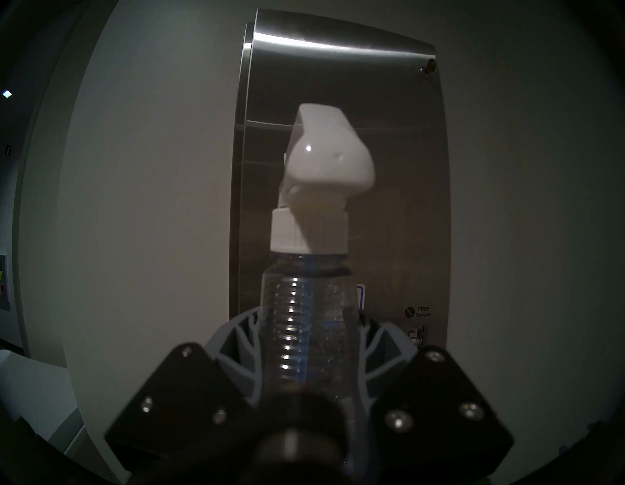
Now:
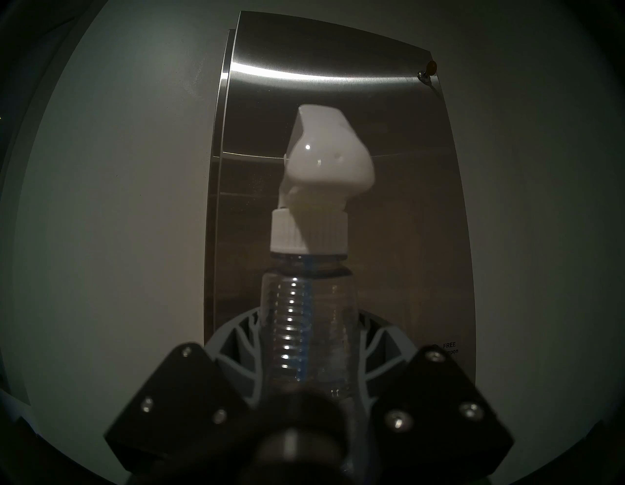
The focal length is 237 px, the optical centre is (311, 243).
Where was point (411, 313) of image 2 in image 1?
[392, 280]
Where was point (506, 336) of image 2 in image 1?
[484, 310]
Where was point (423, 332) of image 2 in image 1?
[401, 295]
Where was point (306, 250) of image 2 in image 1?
moved
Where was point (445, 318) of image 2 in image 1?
[421, 286]
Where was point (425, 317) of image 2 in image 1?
[404, 284]
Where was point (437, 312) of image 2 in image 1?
[415, 281]
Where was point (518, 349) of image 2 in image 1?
[495, 323]
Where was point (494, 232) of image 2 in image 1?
[481, 216]
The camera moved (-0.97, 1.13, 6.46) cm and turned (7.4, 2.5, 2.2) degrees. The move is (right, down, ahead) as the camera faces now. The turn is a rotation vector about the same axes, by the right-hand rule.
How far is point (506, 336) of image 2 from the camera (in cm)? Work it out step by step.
In image 1: (484, 310)
Lens distortion: too large to triangulate
Depth by eye ≈ 35.3 cm
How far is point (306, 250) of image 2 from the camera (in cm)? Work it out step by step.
In image 1: it moved, so can't triangulate
Depth by eye ≈ 8.8 cm
